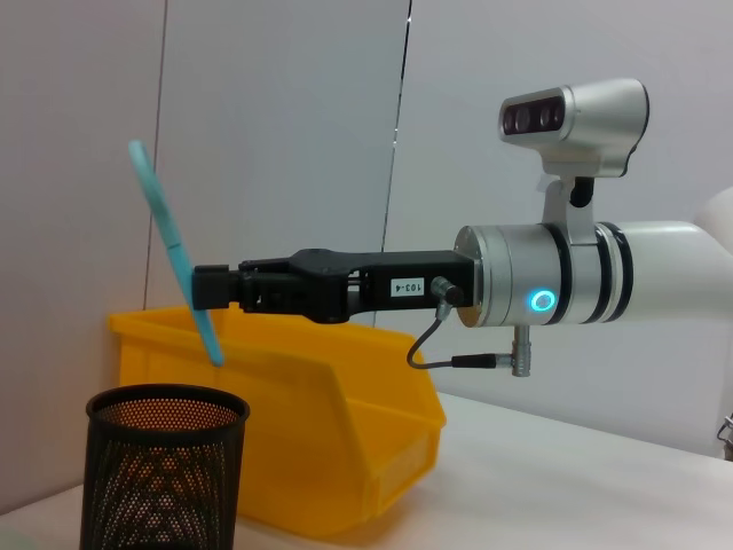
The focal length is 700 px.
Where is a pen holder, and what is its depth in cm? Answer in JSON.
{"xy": [166, 466], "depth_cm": 33.1}
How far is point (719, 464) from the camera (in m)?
0.695
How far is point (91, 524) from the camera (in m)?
0.341
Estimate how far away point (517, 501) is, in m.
0.551
